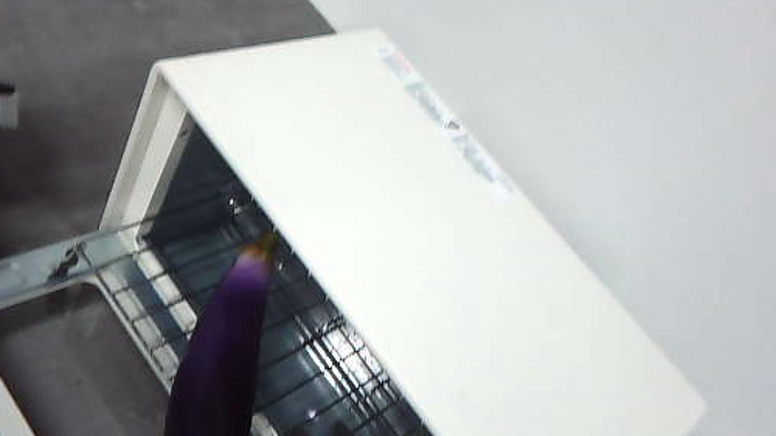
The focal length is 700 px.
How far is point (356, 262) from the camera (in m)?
0.387
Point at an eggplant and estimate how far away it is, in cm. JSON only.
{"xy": [208, 415], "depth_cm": 39.1}
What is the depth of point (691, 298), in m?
0.699
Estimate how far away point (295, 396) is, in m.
0.503
